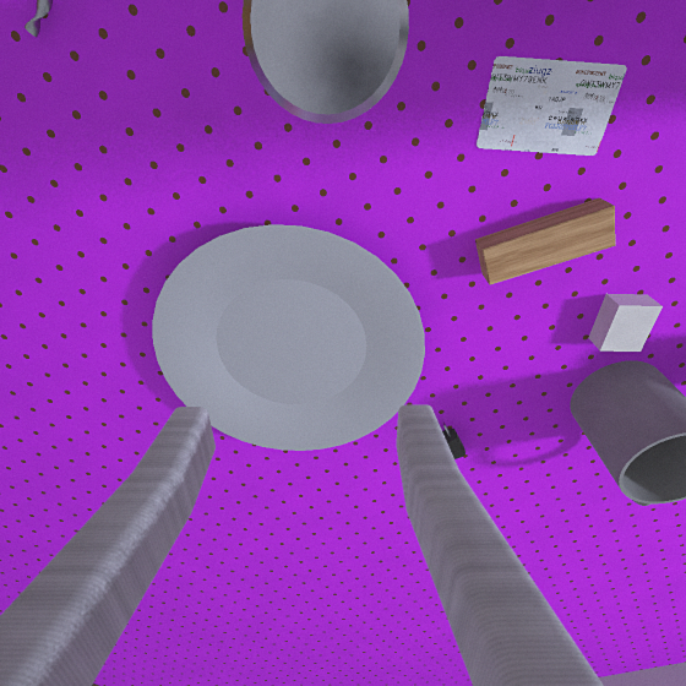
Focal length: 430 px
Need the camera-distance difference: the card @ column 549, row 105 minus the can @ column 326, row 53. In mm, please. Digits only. 116
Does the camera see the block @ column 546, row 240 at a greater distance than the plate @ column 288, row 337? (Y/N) N
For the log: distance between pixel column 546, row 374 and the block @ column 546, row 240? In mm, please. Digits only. 150
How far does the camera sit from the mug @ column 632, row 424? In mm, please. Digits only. 351
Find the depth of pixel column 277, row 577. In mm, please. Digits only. 615
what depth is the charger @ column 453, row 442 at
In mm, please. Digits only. 436
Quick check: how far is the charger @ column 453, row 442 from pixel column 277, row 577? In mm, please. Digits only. 362
